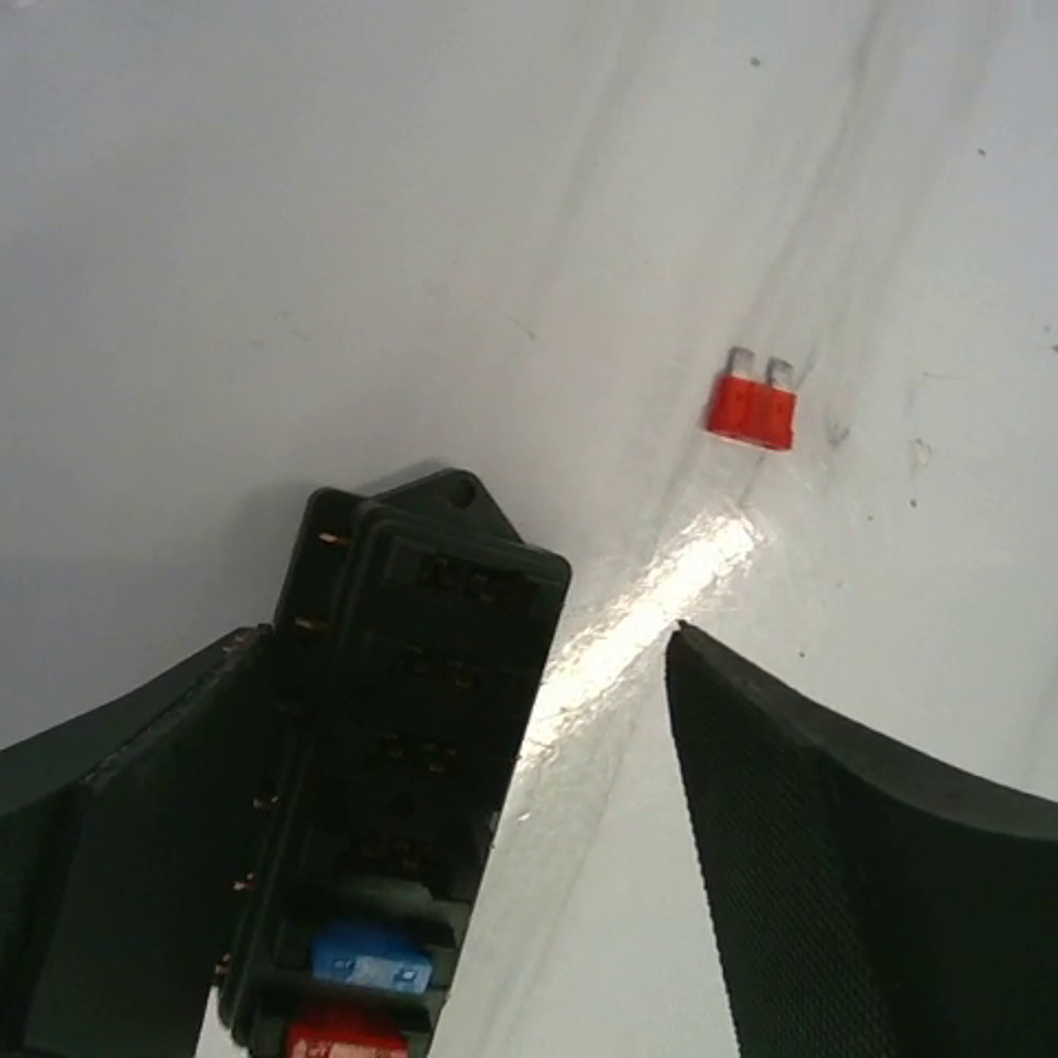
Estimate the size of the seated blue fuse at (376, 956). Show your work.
Physical size ≈ 1.9 cm
Edge pixels: (313, 946), (430, 966)
Size in pixels = √((430 − 313)² + (966 − 946)²) = 119 px
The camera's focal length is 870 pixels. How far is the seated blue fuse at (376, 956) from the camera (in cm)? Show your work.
Distance = focal length × physical size ÷ size in pixels = 870 × 1.9 ÷ 119 = 13.9 cm
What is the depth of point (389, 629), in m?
0.140
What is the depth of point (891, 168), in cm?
18.8
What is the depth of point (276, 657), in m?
0.149
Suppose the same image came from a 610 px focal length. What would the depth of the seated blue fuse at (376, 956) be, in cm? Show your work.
Distance = focal length × physical size ÷ size in pixels = 610 × 1.9 ÷ 119 = 9.7 cm
